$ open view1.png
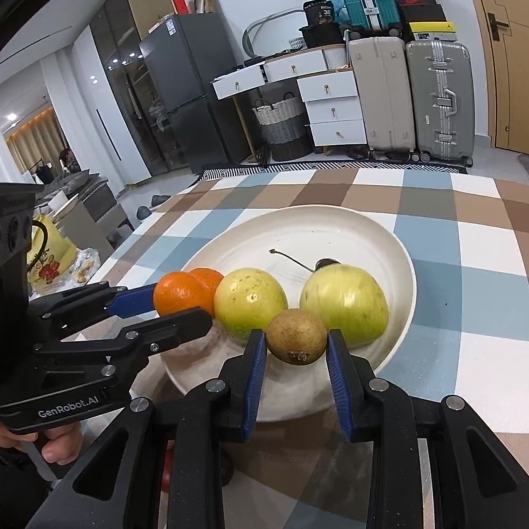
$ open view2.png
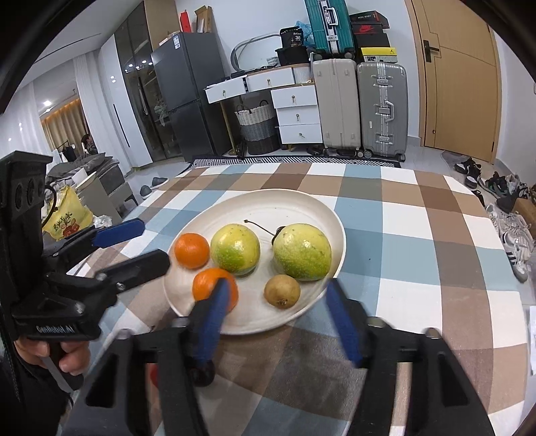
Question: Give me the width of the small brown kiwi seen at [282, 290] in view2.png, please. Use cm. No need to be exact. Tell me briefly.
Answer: Something like 3 cm.

